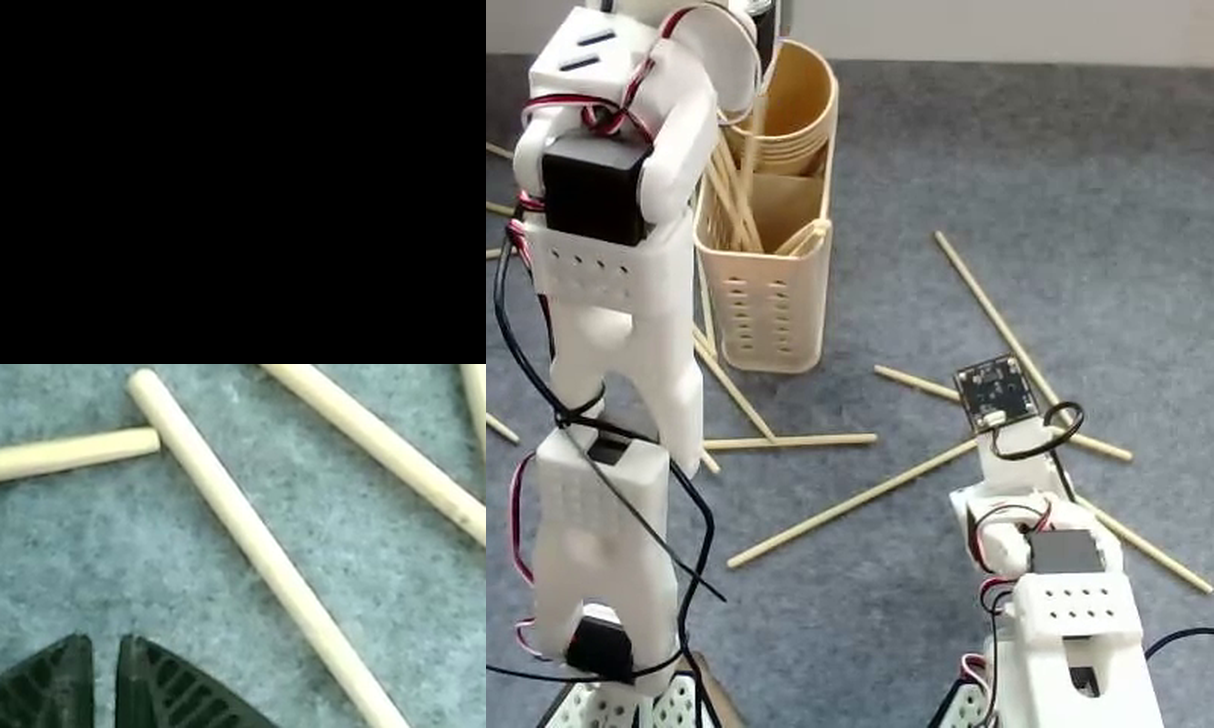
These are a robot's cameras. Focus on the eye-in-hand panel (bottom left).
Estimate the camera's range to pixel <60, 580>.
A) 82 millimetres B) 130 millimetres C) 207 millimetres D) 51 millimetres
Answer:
B) 130 millimetres
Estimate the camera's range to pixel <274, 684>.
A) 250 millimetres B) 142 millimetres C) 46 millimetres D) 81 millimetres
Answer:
B) 142 millimetres
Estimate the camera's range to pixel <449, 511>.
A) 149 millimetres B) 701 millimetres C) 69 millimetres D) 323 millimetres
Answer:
A) 149 millimetres
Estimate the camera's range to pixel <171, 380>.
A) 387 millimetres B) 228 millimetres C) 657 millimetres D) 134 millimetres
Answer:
D) 134 millimetres
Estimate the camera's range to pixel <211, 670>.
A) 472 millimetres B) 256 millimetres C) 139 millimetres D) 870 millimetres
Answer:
C) 139 millimetres
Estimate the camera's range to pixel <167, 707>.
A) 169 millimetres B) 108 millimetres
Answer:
B) 108 millimetres
